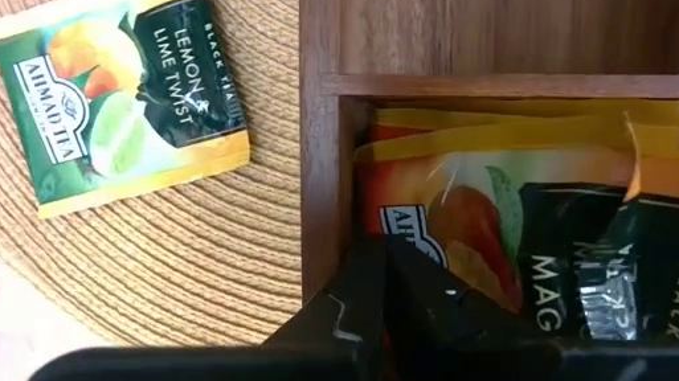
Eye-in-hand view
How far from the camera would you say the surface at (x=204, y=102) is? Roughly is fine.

About 4 in.

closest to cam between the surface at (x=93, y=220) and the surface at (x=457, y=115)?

The surface at (x=457, y=115).

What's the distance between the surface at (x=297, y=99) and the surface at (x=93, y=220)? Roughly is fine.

About 3 in.

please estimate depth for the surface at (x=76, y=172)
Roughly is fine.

About 5 in.

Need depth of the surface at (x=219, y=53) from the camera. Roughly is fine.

About 4 in.

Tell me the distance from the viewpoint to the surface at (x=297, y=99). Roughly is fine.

About 4 in.

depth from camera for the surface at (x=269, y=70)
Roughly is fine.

About 4 in.

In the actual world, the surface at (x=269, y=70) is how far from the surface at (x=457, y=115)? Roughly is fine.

About 2 in.

